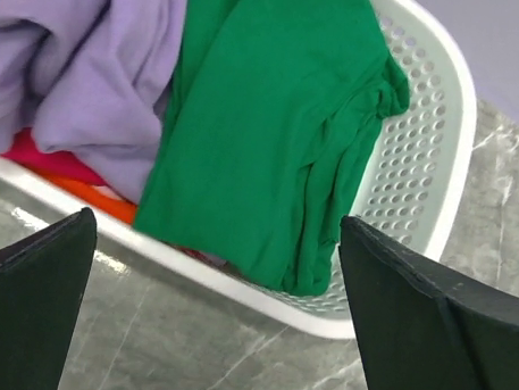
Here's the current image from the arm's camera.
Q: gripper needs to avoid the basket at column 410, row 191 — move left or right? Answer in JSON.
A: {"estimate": "left"}
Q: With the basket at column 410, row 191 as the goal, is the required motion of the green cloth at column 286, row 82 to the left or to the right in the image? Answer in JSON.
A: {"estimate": "right"}
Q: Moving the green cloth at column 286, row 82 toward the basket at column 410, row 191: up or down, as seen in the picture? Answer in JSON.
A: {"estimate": "down"}
